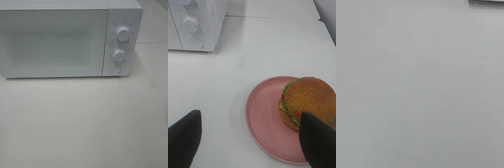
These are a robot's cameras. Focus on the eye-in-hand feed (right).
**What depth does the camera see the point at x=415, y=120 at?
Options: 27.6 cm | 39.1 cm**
39.1 cm

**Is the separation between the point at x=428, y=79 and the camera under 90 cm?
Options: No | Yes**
Yes

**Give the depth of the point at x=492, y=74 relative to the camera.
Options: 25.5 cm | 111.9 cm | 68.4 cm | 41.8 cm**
41.8 cm

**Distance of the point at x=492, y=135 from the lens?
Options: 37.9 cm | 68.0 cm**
37.9 cm

